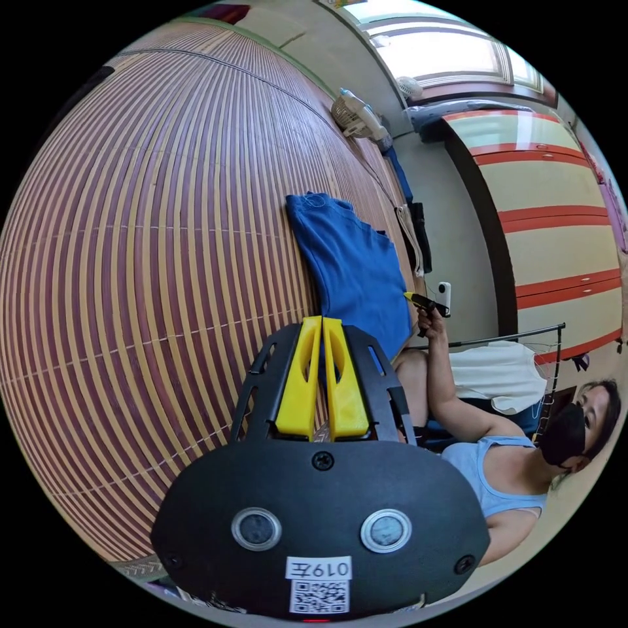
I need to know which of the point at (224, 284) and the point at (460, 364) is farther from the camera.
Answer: point at (460, 364)
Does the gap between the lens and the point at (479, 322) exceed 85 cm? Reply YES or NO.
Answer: YES
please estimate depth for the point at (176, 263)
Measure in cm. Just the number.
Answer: 12.7
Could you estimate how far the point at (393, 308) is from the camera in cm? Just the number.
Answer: 61.5
